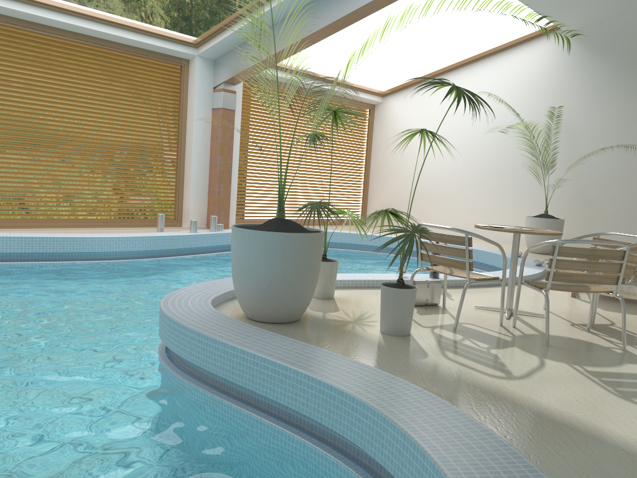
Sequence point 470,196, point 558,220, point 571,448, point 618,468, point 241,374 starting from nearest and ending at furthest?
1. point 618,468
2. point 571,448
3. point 241,374
4. point 558,220
5. point 470,196

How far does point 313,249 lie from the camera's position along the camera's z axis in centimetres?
374

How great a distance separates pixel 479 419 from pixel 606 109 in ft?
30.9

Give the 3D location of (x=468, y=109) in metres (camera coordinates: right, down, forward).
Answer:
(3.24, -2.80, 11.95)

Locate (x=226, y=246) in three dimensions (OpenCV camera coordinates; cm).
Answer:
(-153, 13, 920)

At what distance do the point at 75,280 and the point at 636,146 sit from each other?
9.28 m

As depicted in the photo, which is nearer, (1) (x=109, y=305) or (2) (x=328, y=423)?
(2) (x=328, y=423)

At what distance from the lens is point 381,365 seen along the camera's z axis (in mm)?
3078

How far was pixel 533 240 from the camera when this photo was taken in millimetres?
9820

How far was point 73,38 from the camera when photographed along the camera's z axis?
840cm

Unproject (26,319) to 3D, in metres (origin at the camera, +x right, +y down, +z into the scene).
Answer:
(-2.33, 0.64, 4.40)

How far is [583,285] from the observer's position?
4.13m

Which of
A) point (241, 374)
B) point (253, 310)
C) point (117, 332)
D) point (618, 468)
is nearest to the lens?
point (618, 468)

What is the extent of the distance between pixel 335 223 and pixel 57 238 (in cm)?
720

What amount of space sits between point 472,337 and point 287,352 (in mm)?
1510

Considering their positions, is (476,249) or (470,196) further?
(470,196)

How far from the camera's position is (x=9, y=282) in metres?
5.71

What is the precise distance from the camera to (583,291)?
391 cm

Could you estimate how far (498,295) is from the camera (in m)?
5.45

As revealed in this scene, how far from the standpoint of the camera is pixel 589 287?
4.05m

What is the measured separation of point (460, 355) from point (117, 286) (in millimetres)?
3917

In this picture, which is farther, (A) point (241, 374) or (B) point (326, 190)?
(B) point (326, 190)

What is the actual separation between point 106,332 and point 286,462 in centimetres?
232
